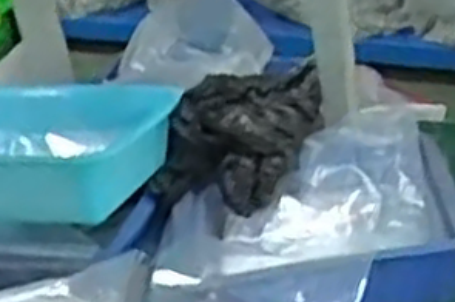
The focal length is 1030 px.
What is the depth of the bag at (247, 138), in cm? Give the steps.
Edges: (169, 126), (324, 126)
Actual size: about 14.5 cm
Apparent size = 324 - 169 = 155 px
Distance = focal length * actual size / apparent size = 1030 * 14.5 / 155 = 96.4 cm
